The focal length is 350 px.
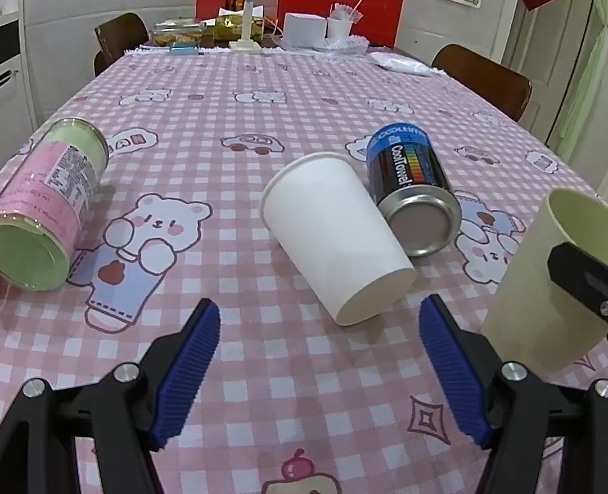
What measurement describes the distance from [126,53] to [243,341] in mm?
769

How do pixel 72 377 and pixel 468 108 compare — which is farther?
pixel 468 108

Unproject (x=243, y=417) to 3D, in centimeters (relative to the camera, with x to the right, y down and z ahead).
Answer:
(-3.0, 8.5, 15.6)

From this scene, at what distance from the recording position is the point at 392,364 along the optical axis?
7.40 inches

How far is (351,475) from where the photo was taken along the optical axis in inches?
5.46

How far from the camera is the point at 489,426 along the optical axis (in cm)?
6.2

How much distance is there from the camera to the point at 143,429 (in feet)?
0.196

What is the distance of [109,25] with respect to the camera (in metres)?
0.646

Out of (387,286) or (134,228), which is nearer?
(387,286)

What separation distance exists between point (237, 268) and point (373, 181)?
0.122 m

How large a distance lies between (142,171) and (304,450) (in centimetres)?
27.2

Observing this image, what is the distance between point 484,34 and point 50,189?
5.514ft

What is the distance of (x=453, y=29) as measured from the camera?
1.173 metres

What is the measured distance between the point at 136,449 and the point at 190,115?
0.420 m

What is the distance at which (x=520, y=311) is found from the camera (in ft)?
0.490

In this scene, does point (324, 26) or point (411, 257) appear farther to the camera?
point (324, 26)

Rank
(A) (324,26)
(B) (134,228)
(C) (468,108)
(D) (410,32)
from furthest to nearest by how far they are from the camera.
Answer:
1. (D) (410,32)
2. (A) (324,26)
3. (C) (468,108)
4. (B) (134,228)

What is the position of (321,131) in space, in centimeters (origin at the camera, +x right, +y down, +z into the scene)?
(2.1, -13.9, 40.3)

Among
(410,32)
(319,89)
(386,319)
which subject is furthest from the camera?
(410,32)

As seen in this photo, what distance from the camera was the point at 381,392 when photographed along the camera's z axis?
0.572 feet

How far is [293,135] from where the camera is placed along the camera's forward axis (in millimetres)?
388

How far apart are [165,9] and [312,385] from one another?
1.329 metres

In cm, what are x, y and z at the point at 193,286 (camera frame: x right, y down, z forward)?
(-7.0, 2.6, 21.3)
